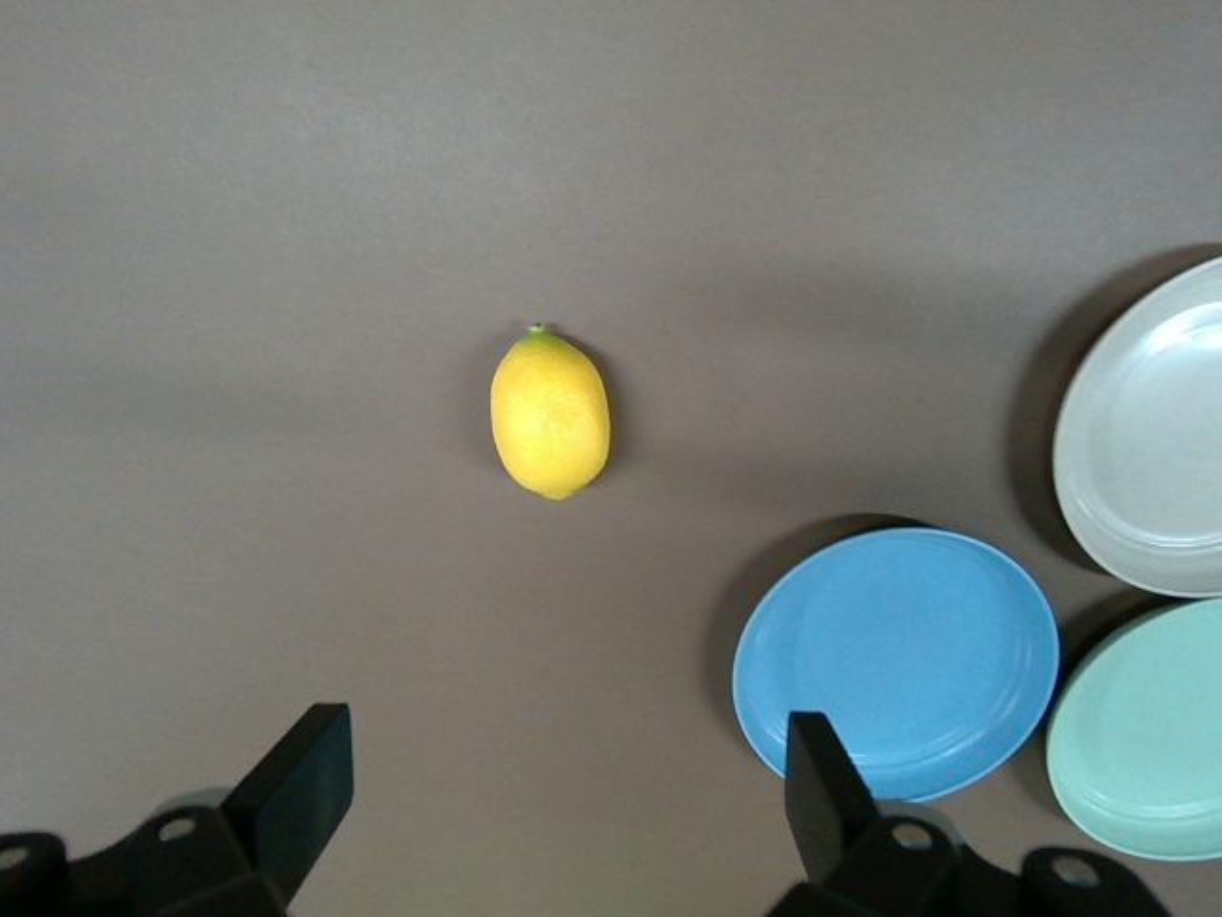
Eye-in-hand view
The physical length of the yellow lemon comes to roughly 9 cm.
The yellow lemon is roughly 6 cm across.
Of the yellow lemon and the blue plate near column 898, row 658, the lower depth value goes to the yellow lemon.
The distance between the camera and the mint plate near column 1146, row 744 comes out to 48 cm.
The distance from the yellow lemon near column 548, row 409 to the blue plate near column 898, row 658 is 28 cm.
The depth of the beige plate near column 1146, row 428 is 42 cm.
